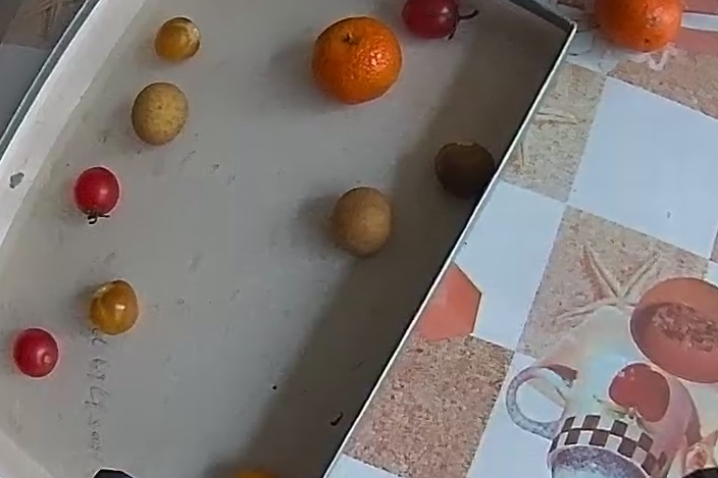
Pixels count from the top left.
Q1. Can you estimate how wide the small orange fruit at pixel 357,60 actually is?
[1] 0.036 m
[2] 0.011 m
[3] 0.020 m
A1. 1

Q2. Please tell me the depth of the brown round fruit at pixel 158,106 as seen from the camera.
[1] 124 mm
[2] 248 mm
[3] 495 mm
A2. 2

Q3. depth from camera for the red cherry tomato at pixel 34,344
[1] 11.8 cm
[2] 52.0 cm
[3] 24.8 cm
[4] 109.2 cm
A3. 3

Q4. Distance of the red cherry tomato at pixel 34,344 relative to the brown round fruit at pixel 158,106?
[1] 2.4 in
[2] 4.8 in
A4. 2

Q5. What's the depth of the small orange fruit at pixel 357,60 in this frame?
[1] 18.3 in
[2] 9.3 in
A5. 2

